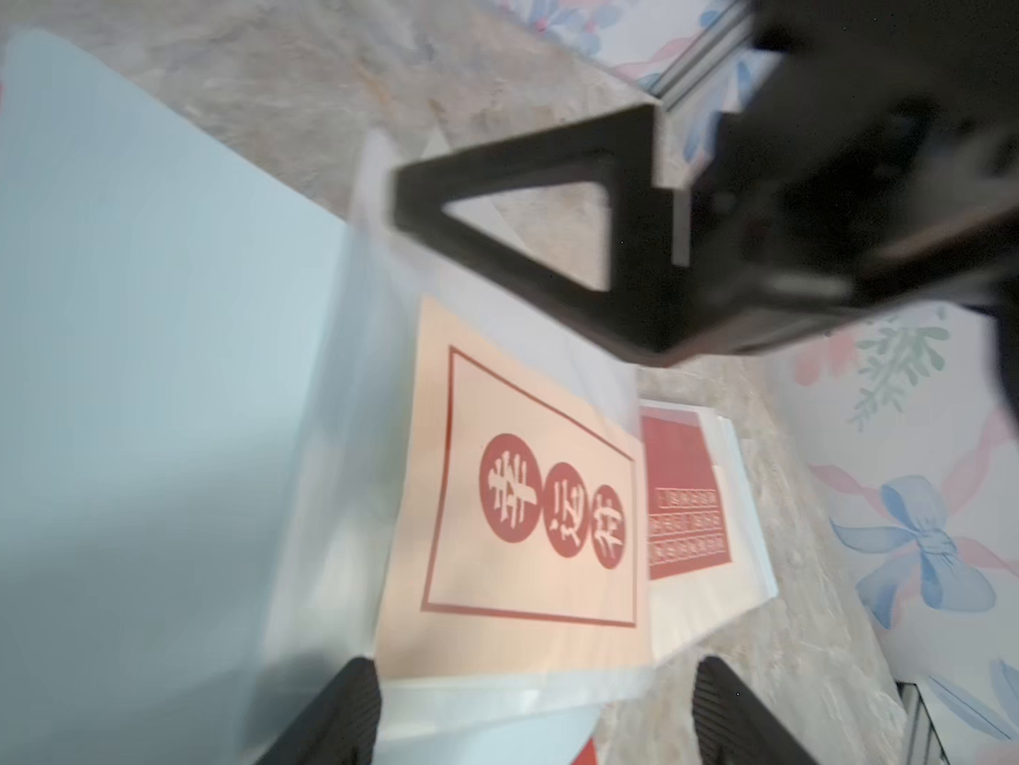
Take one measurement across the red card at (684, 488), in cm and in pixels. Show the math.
True size ≈ 10.9 cm
Edges: (679, 409), (690, 571)
Apparent size = sqrt((690 - 679)^2 + (571 - 409)^2) = 162 px
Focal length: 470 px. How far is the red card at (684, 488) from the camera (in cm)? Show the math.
Distance = focal length * true size / apparent size = 470 * 10.9 / 162 = 31.6 cm
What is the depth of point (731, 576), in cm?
33.6
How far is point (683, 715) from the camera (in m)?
0.283
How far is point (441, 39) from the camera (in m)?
0.326
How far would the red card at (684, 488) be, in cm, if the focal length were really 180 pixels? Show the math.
Distance = focal length * true size / apparent size = 180 * 10.9 / 162 = 12.1 cm
